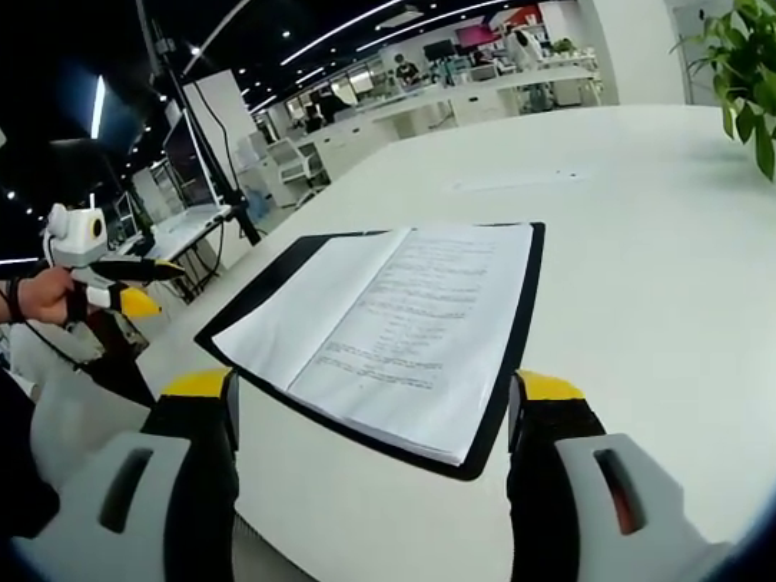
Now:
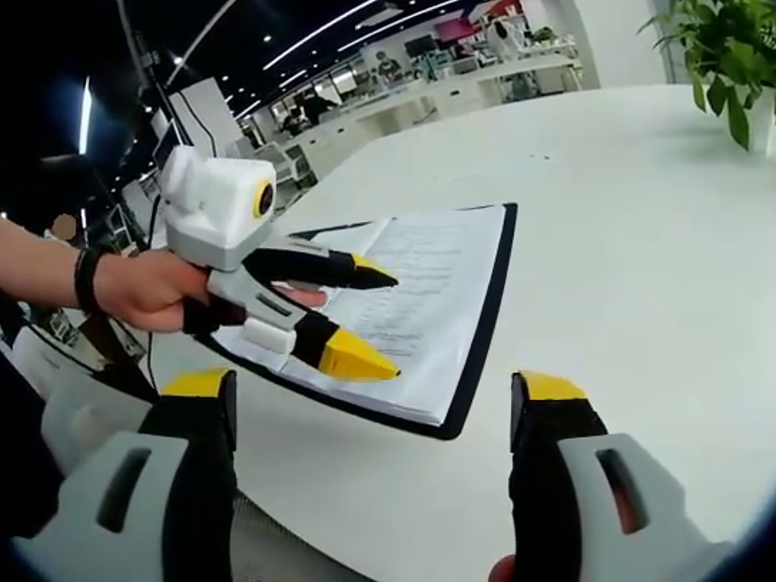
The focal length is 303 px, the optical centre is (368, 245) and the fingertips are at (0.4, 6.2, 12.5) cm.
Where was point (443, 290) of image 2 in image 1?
[466, 315]
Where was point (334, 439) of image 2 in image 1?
[345, 469]
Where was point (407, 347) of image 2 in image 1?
[427, 377]
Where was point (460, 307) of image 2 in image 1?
[484, 336]
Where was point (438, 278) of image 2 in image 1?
[462, 301]
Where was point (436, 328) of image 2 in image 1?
[459, 357]
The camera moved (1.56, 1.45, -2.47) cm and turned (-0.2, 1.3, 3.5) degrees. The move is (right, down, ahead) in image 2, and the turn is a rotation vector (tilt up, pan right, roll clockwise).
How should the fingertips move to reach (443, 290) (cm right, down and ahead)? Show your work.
Match in image 1: (466, 315)
Lens distortion: too large to triangulate
Depth ≈ 30.0 cm
Right of the camera ≈ 7.6 cm
Down from the camera ≈ 4.5 cm
From the fingertips = (right, down, depth) − fingertips = (7.6, 4.5, 30.0) − (0.4, 6.2, 12.5) = (7.2, -1.7, 17.5) cm
If I closed now, would that point be between the fingertips? no
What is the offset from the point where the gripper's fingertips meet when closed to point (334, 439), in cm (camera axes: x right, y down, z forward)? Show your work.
Match in image 1: (345, 469)
Lens distortion: too large to triangulate
Depth ≈ 21.2 cm
Right of the camera ≈ -2.8 cm
Down from the camera ≈ 16.0 cm
From the fingertips = (right, down, depth) − fingertips = (-2.8, 16.0, 21.2) − (0.4, 6.2, 12.5) = (-3.2, 9.8, 8.7) cm
If I closed now, would that point be between the fingertips? no
